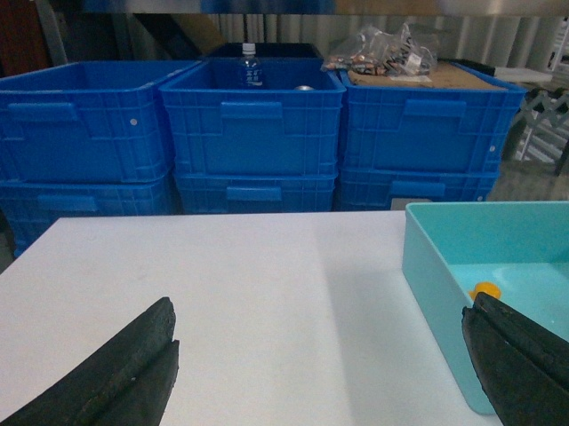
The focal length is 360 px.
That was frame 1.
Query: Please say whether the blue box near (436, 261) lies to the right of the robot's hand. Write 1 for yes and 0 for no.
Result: 1
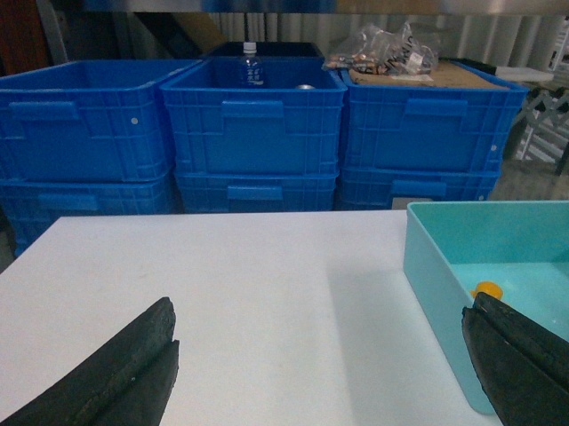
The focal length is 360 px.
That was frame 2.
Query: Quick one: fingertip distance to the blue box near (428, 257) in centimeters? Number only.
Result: 33.2
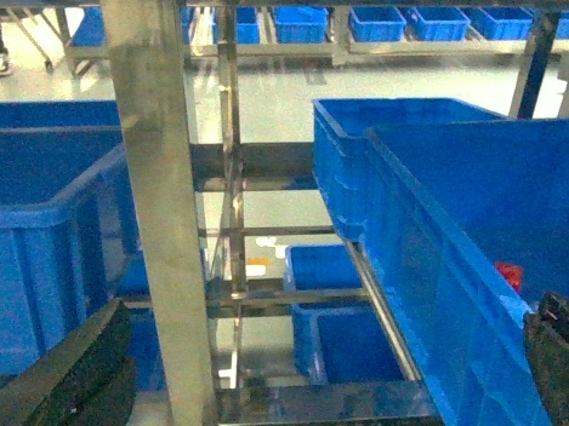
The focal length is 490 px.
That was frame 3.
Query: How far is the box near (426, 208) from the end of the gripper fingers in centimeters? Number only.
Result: 33.9
